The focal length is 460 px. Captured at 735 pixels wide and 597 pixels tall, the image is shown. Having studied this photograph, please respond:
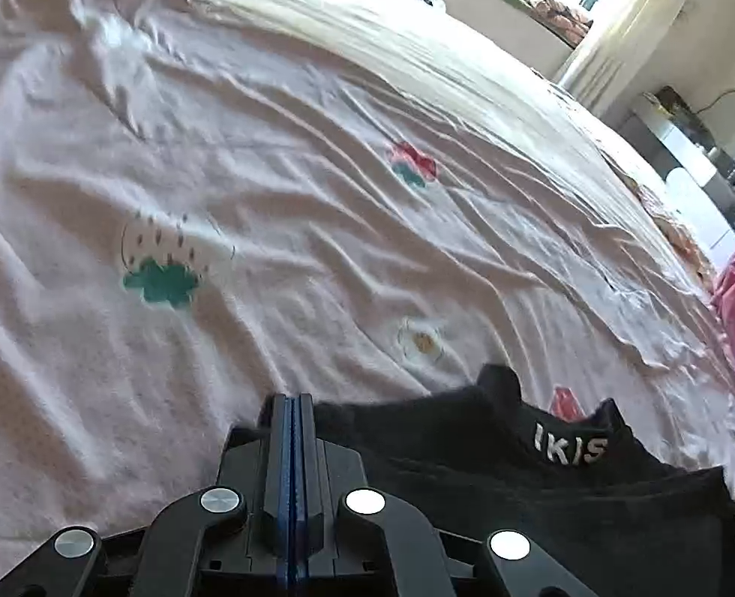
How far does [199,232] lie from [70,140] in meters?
0.11

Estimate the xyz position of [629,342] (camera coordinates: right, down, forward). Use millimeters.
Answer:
(274, 44, 423)

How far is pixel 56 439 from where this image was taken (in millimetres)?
135

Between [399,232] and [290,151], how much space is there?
0.320ft

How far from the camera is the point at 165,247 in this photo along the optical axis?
0.21m

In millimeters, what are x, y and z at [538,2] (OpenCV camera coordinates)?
(1105, -1741, 2235)

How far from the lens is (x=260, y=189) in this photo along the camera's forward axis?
0.901ft

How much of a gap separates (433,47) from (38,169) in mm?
848

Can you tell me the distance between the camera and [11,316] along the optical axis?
0.15 meters

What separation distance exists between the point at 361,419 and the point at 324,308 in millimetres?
69

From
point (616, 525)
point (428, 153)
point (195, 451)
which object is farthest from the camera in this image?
point (428, 153)

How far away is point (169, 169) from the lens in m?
0.25

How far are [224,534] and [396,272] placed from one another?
0.24m

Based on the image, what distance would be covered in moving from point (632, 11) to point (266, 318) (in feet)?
9.86

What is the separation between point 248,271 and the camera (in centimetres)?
23.1

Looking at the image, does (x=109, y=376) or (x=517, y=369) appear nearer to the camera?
(x=109, y=376)

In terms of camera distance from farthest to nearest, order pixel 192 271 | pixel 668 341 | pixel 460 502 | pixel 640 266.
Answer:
1. pixel 640 266
2. pixel 668 341
3. pixel 192 271
4. pixel 460 502

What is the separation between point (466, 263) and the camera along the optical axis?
34.8cm

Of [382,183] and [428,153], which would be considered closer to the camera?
[382,183]

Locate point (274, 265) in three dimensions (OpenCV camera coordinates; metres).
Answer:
(-0.050, -0.018, 0.244)

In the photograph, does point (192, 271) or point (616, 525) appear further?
point (616, 525)

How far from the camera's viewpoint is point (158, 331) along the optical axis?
189mm

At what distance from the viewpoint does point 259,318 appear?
0.22 meters
